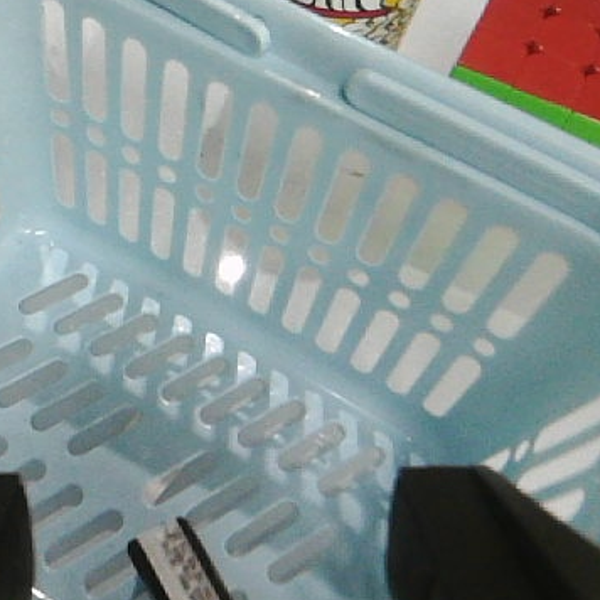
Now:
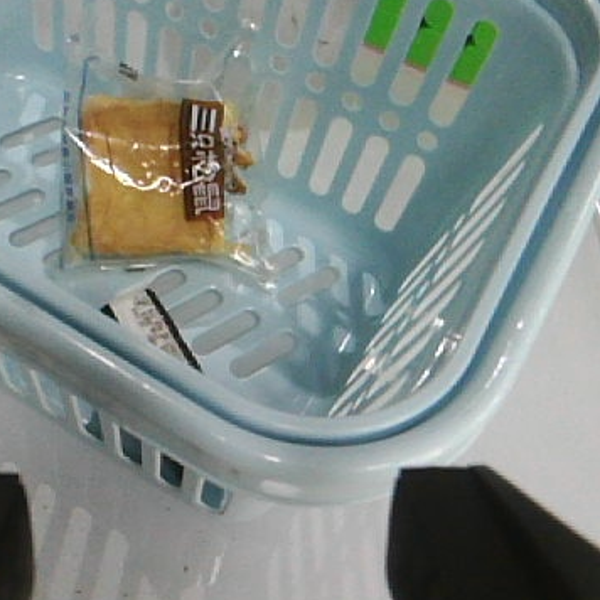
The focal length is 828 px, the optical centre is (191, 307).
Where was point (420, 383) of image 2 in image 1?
out of view
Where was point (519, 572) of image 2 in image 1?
on the gripper
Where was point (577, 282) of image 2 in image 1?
out of view
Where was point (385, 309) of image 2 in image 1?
hidden
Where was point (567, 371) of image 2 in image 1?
out of view
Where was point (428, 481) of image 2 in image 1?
on the gripper
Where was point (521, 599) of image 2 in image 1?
on the gripper
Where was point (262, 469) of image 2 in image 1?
out of view
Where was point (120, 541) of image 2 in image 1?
out of view
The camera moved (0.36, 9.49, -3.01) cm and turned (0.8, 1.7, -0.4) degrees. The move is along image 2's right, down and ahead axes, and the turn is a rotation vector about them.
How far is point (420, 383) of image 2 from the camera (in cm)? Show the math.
In image 1: out of view, so can't triangulate
Depth by eye ~ 20.9 cm
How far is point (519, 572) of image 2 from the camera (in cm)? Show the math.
In image 1: it moves with the camera, so can't triangulate
Depth by eye ~ 9.2 cm
